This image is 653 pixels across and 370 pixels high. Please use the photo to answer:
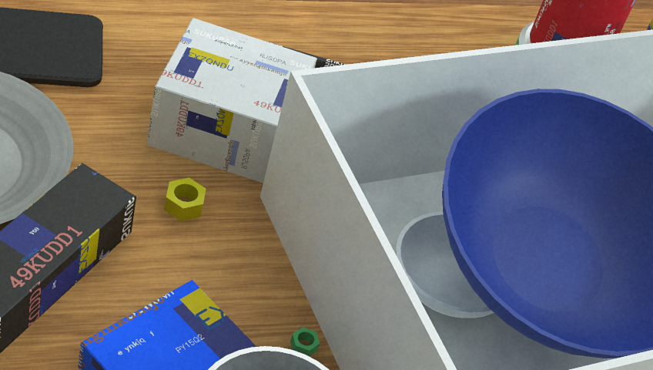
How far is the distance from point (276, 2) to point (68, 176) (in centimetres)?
30.0

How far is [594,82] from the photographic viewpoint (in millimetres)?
939

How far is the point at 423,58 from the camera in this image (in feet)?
2.786

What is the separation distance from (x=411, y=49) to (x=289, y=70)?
0.566ft

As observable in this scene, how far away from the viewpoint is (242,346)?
772 mm

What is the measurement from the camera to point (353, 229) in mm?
759

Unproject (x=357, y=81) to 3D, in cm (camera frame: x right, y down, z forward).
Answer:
(2.1, -6.9, 83.7)

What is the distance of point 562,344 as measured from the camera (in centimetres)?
75.8

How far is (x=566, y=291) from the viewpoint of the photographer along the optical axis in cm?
85.1

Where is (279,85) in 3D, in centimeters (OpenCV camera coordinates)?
(-3.3, -7.1, 89.5)

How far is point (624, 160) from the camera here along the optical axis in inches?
34.71

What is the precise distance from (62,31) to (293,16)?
0.633 feet

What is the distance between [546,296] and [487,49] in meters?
0.173

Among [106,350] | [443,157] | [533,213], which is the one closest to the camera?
[106,350]

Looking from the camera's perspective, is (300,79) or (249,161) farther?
(249,161)

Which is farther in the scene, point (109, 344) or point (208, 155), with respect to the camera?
point (208, 155)

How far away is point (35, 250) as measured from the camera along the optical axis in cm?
77.7
